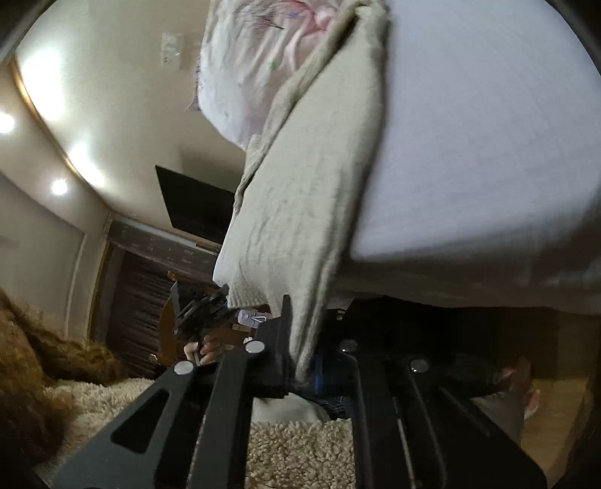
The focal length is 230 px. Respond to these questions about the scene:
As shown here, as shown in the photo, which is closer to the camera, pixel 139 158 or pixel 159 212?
pixel 139 158

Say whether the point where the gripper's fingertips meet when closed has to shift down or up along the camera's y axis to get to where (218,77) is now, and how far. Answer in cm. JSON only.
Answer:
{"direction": "up", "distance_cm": 49.3}

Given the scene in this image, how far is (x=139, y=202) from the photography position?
2302mm

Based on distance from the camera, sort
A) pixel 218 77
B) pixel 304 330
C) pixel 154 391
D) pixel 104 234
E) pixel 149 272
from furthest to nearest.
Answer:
pixel 149 272 → pixel 104 234 → pixel 218 77 → pixel 304 330 → pixel 154 391

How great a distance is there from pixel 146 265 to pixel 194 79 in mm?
4344

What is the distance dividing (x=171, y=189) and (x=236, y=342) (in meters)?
1.189

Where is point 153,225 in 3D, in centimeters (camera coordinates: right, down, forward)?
(-230.3, -37.6, 324.0)

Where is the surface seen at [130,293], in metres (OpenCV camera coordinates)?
(-3.413, 0.928, 3.866)

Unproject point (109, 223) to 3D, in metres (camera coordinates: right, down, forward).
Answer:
(-3.248, -0.432, 3.081)

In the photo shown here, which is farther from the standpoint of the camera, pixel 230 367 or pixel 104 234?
pixel 104 234

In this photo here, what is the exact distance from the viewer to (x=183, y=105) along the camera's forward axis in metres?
0.807

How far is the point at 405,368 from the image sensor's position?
6.6cm

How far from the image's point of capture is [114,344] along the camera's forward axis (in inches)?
144.96

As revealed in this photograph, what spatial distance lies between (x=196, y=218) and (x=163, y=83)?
1101 millimetres

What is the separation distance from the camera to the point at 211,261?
12.092 feet

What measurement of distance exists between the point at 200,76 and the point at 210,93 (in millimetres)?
78

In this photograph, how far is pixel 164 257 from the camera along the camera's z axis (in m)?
3.465

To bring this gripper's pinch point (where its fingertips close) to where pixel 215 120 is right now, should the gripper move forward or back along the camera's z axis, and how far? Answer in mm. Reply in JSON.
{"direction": "forward", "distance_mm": 532}

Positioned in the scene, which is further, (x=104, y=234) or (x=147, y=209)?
(x=104, y=234)

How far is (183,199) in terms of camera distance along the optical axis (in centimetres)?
137.5

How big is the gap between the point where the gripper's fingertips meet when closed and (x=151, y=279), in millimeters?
4909

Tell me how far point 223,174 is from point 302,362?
141.0cm

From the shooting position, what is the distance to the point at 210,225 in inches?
67.84

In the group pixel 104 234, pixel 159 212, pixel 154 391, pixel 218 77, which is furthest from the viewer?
pixel 104 234

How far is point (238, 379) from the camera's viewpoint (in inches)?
2.56

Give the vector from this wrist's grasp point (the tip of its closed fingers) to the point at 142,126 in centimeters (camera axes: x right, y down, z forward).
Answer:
(-85.9, -71.7, 83.7)

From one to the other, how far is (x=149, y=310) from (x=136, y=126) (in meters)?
4.201
